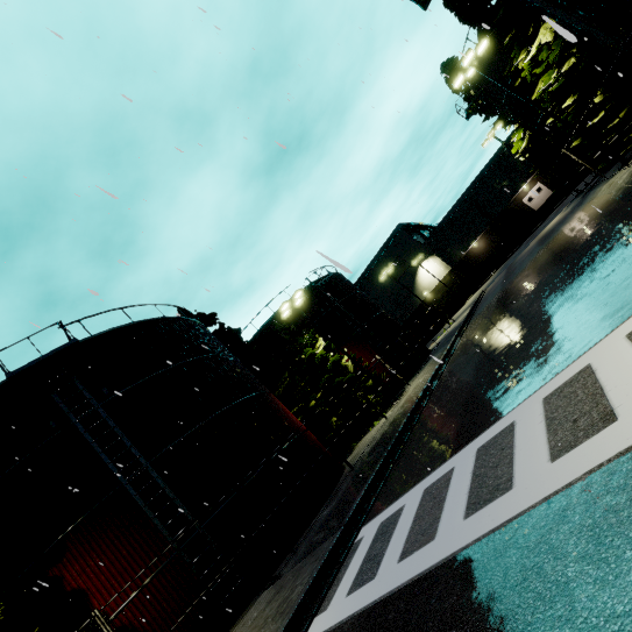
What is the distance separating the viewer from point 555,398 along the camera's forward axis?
214 inches

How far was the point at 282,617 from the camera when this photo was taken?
716 cm

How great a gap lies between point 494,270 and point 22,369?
59953 mm

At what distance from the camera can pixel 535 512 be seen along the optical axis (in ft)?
12.2

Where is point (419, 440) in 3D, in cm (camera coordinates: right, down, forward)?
(302, 364, 1072)

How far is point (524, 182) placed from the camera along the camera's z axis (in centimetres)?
5180

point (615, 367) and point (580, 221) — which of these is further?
point (580, 221)

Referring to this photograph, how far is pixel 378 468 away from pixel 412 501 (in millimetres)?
4032

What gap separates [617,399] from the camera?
4.13 metres

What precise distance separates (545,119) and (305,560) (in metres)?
32.3

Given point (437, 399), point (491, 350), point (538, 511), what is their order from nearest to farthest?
1. point (538, 511)
2. point (491, 350)
3. point (437, 399)

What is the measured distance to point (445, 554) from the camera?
4.54m

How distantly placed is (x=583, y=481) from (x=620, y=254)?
23.6 ft

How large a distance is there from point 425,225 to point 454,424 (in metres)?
70.0

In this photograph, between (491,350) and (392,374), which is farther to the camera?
(392,374)

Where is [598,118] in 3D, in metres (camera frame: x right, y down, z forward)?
(13.90, -9.66, 18.95)

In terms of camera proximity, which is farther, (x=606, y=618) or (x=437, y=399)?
(x=437, y=399)

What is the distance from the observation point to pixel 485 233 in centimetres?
5870

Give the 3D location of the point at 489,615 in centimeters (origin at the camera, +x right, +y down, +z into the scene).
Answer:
(150, 259, 314)

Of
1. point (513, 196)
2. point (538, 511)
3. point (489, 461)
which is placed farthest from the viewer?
point (513, 196)

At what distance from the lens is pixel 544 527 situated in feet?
11.3

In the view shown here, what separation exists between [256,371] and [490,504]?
23.8m

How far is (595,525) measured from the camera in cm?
298
